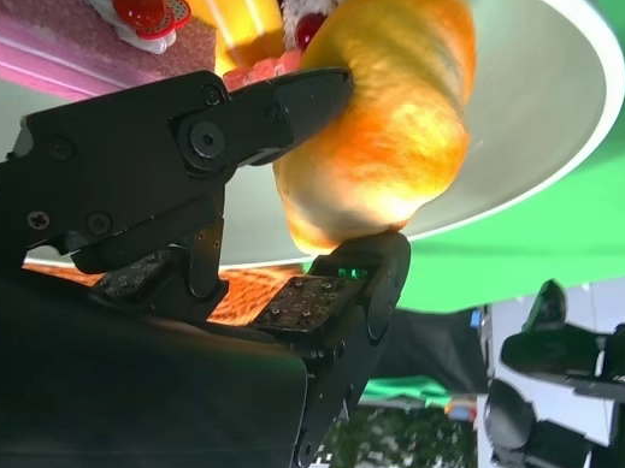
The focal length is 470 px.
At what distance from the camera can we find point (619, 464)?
0.215 metres

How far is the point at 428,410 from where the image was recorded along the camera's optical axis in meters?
3.310

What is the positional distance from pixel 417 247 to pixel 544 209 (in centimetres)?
11.4

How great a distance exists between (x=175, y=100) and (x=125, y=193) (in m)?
0.017

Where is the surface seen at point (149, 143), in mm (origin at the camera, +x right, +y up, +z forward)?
(-26, 14, 75)

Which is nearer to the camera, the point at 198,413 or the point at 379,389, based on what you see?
the point at 198,413

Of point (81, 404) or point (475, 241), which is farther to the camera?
point (475, 241)

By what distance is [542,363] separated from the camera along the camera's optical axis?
21.6 cm

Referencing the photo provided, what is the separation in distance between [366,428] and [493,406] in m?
3.336

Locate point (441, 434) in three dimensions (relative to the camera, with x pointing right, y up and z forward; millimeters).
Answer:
(922, -1440, 3306)

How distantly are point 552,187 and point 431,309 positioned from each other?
1.195ft

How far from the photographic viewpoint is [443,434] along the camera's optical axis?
10.849 ft

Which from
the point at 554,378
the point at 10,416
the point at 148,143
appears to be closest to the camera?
the point at 10,416

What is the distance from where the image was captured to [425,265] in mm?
459

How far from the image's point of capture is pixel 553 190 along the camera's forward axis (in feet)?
1.002

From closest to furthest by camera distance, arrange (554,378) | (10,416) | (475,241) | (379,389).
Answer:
(10,416), (554,378), (475,241), (379,389)

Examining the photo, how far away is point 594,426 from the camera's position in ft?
5.589

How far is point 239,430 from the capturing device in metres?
0.066

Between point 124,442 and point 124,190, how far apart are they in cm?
3.7

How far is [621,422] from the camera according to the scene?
0.722ft

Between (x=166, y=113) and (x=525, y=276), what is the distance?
0.475 meters

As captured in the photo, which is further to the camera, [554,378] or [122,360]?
[554,378]

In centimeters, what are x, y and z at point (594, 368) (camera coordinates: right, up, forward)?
(12.7, -6.1, 20.7)
